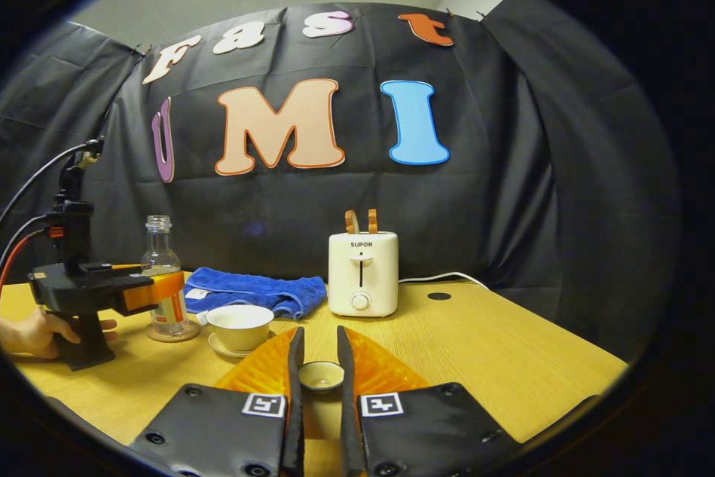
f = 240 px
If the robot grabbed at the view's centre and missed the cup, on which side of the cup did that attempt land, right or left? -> right
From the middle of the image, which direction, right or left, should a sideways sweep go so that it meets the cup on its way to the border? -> left
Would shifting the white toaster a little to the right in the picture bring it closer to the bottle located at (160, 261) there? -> no
